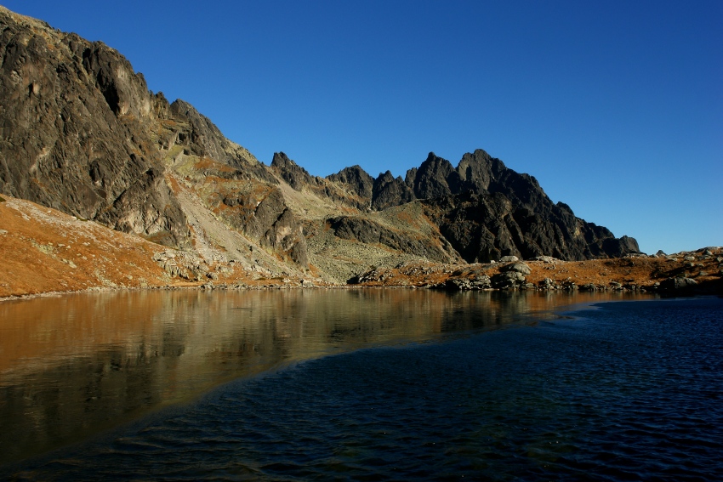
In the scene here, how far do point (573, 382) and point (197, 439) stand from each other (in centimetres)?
1833

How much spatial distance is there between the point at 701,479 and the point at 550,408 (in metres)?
6.10

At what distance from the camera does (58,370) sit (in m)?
22.2

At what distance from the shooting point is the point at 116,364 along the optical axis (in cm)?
2405

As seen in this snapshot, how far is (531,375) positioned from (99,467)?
2041 cm

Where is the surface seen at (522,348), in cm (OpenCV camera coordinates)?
(1185, 794, 3166)

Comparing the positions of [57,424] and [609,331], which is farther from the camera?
[609,331]

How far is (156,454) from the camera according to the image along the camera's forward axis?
13266 millimetres

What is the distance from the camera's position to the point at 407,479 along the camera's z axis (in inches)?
466

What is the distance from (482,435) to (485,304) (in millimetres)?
55889

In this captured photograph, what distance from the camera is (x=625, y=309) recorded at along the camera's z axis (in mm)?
59781

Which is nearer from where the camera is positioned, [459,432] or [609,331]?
[459,432]

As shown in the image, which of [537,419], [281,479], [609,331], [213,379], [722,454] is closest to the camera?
[281,479]

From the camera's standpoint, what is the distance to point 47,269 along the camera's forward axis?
2876 inches

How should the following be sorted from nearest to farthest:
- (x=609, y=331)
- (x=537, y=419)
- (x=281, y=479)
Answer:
(x=281, y=479)
(x=537, y=419)
(x=609, y=331)

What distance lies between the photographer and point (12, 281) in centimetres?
6262

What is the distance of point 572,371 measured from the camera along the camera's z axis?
2481 centimetres

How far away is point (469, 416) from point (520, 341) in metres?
20.0

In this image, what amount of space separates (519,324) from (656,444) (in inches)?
1230

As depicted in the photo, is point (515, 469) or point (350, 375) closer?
point (515, 469)

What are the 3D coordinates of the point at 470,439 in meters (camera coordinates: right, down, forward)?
(3.75, 6.80, 14.78)

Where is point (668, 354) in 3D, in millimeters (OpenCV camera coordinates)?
(20766, 7640, 29078)

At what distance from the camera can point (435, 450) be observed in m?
13.9
